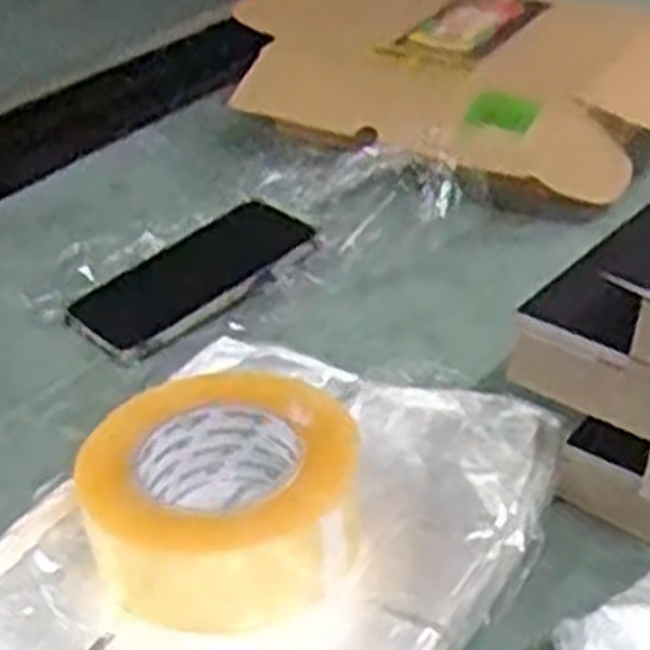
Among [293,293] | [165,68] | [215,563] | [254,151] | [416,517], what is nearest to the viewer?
[215,563]

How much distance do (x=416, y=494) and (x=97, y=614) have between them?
0.167 metres

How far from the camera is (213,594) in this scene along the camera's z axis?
0.511 metres

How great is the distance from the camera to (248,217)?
2.745ft

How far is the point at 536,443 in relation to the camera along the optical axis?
1.936ft

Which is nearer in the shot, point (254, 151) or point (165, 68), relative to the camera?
point (254, 151)

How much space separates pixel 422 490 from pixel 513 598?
0.073 m

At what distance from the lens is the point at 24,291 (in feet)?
2.576

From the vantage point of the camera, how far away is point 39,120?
161.0 cm

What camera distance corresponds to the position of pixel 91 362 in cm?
73.7

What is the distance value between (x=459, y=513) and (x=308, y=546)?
0.288ft

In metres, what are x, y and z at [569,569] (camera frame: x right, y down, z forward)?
(0.120, 0.120, 0.565)

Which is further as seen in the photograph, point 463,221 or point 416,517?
point 463,221

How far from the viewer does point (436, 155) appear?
32.08 inches

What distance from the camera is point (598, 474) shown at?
58.8 cm

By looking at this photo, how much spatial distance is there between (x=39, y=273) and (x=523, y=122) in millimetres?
354

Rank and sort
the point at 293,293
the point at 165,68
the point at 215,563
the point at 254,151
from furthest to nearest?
1. the point at 165,68
2. the point at 254,151
3. the point at 293,293
4. the point at 215,563

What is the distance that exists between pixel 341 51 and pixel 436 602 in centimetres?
56.4

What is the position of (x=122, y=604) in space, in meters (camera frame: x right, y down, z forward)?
(-0.094, 0.130, 0.523)

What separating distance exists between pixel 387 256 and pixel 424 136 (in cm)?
10.9

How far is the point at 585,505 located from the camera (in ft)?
1.938

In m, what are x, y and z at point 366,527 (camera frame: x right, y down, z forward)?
(0.020, 0.099, 0.559)
